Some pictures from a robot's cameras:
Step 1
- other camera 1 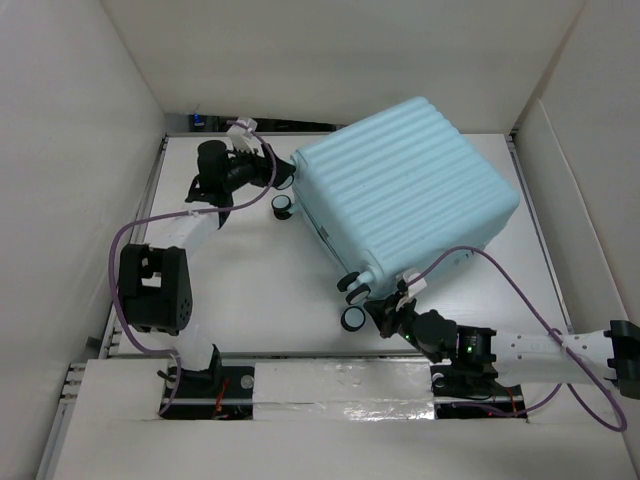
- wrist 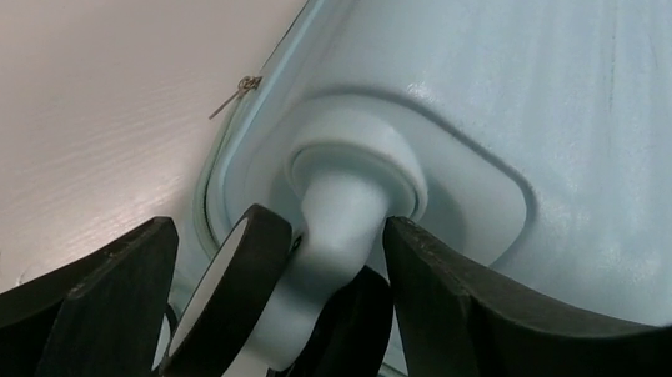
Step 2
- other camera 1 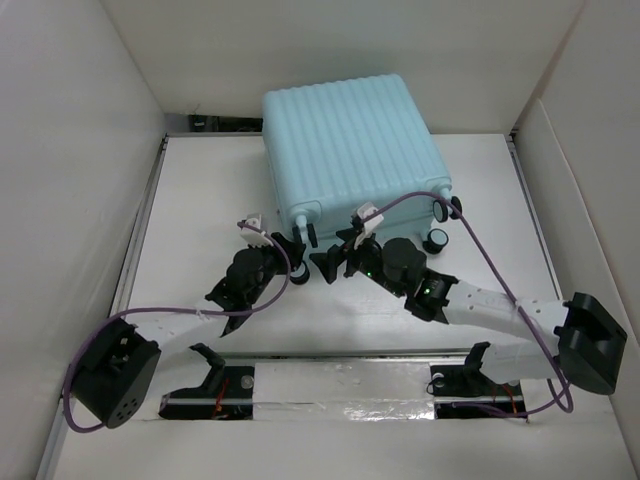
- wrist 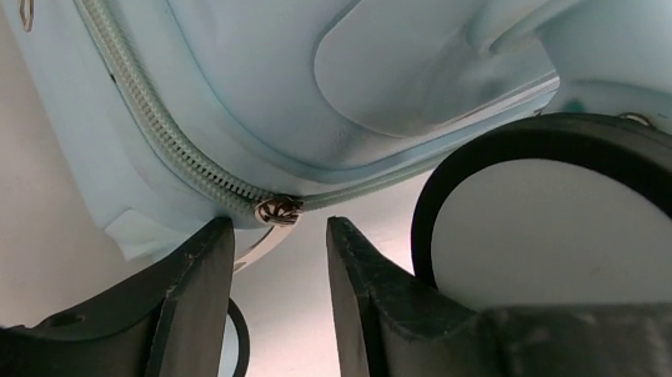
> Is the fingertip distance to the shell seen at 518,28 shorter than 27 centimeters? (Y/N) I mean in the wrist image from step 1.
Y
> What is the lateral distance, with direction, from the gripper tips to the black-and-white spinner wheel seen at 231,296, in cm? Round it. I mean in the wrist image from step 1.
That's 1 centimeter to the left.
